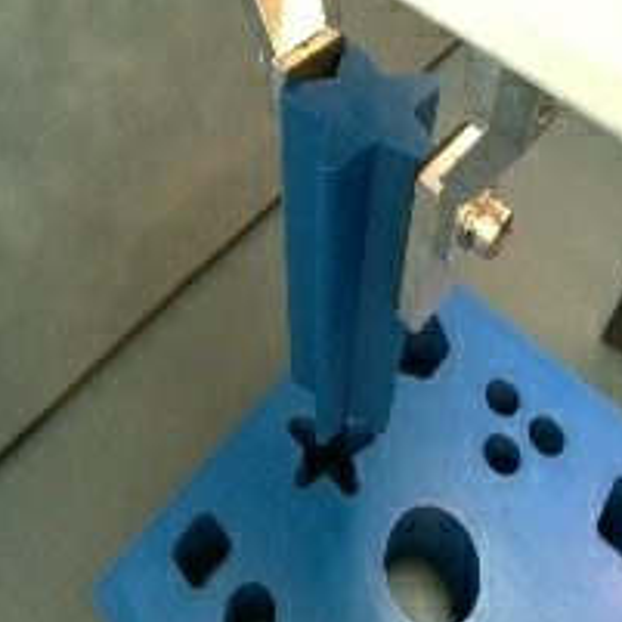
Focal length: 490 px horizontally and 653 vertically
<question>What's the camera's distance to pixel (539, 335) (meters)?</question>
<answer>Depth: 0.343 m.</answer>
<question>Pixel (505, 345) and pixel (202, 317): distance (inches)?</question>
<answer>My estimate is 8.2 in.</answer>
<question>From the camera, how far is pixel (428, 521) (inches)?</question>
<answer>About 9.3 in.</answer>
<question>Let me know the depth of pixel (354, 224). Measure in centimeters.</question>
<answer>About 12.8 cm from the camera.</answer>
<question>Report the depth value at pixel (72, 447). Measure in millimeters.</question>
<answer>About 308 mm.</answer>
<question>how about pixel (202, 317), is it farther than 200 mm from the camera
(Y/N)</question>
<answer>Y</answer>
